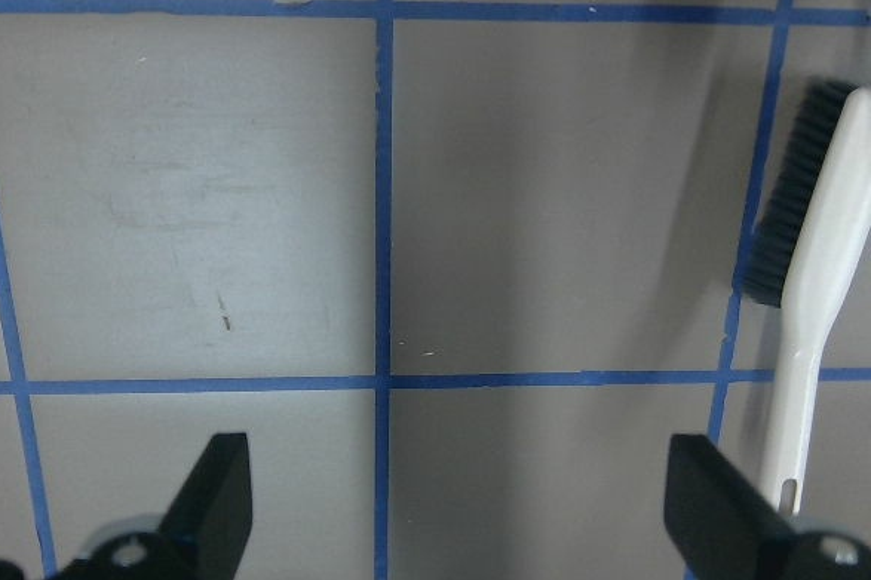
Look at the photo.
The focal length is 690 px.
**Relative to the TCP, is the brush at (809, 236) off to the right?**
Yes.

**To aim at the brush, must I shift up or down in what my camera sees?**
Up.

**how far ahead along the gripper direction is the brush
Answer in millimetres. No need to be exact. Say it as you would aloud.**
Two hundred fifty-three millimetres.

